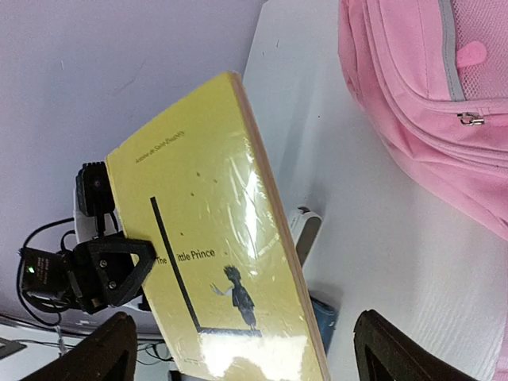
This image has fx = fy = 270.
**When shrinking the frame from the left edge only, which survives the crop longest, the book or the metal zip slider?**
The metal zip slider

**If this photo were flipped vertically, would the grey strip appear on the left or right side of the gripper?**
Right

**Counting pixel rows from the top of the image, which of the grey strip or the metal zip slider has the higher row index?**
The metal zip slider

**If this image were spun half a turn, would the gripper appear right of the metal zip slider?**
Yes

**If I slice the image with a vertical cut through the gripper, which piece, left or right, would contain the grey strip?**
Right

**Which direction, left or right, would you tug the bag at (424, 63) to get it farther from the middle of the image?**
Right

